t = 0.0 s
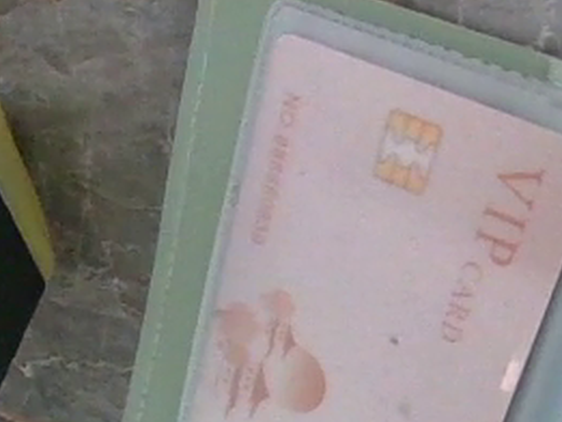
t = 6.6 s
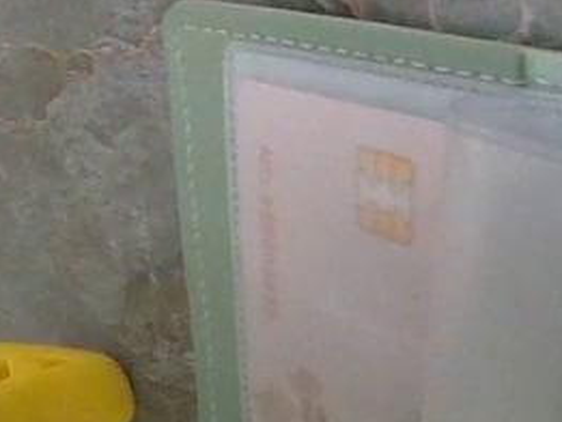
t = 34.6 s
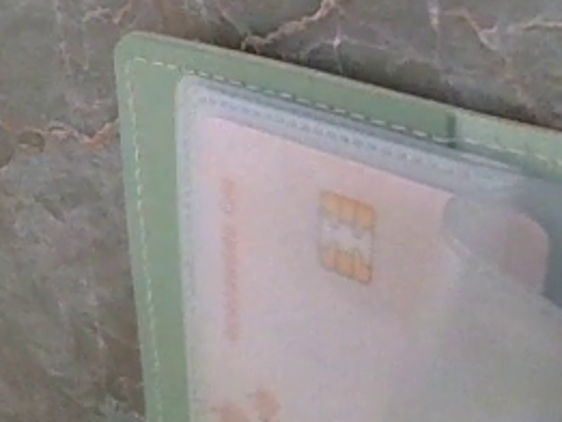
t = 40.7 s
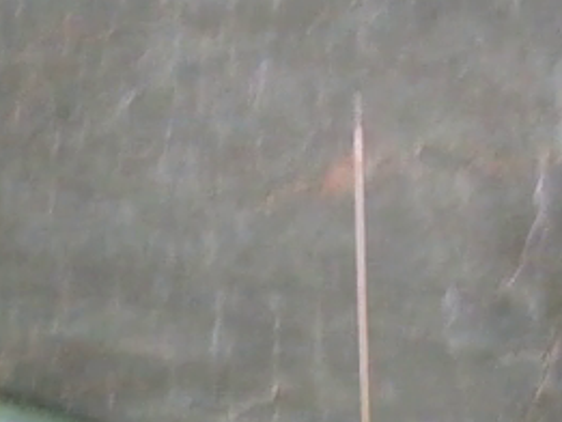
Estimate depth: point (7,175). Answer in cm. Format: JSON {"value_cm": 31.1}
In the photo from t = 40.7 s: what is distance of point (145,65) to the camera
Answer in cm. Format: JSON {"value_cm": 29.4}
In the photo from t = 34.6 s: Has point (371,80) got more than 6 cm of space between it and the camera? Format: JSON {"value": true}
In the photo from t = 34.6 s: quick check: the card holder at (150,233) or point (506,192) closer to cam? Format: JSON {"value": "point (506,192)"}
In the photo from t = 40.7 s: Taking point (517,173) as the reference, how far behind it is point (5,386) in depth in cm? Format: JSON {"value_cm": 5.8}
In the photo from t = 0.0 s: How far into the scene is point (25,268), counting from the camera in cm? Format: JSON {"value_cm": 16.1}
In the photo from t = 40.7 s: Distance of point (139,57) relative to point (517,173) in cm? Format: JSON {"value_cm": 13.5}
